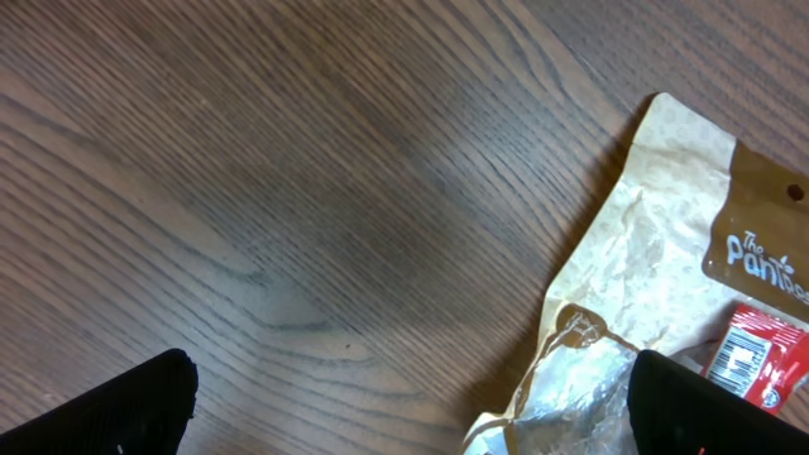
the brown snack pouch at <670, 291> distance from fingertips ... 0.166 m
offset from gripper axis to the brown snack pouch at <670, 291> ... right by 0.129 m, down by 0.043 m
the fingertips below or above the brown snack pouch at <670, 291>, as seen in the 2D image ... below
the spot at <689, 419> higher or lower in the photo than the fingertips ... lower
